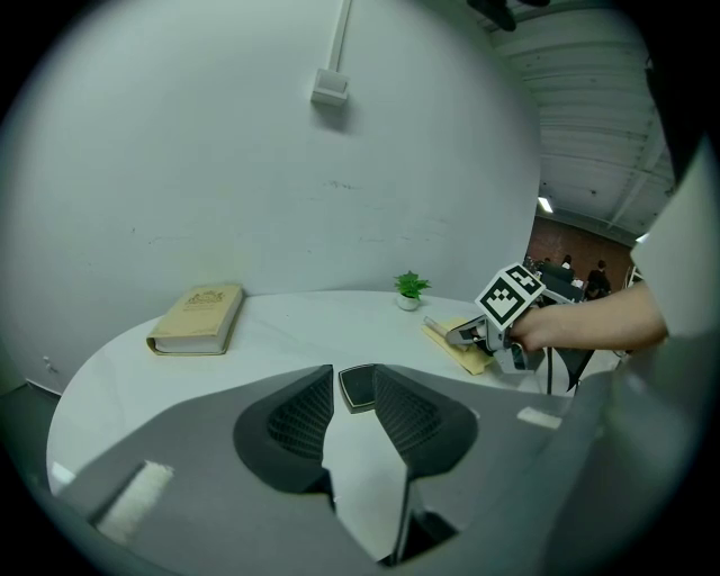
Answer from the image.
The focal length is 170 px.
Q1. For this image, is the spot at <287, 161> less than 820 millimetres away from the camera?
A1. yes

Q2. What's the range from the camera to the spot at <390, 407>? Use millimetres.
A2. About 86 millimetres from the camera.

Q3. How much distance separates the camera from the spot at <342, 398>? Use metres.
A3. Approximately 0.220 metres.

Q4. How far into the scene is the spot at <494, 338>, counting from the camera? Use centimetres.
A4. Somewhere near 21.4 centimetres.

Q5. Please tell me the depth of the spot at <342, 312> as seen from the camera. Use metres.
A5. About 0.434 metres.

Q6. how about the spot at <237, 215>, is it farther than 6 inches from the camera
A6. yes

